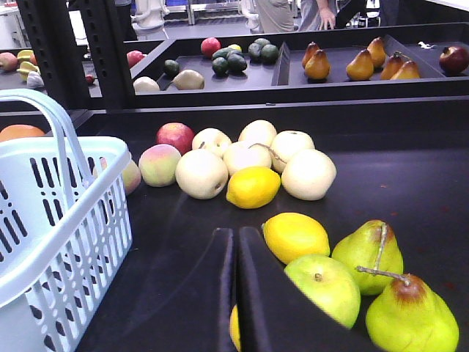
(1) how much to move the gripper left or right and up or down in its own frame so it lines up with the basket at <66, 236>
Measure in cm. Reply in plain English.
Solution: Go 14.5 cm to the left and 10.4 cm down.
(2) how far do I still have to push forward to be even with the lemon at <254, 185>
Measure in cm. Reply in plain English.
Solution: Approximately 39.8 cm.
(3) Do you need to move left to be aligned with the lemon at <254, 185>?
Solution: No
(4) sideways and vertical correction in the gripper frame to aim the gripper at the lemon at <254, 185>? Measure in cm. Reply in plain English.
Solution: To line the gripper up with the lemon at <254, 185> in its own frame, it should move 3.7 cm to the right and 15.5 cm down.
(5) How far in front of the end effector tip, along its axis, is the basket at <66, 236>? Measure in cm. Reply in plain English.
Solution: Looks like 17.8 cm.
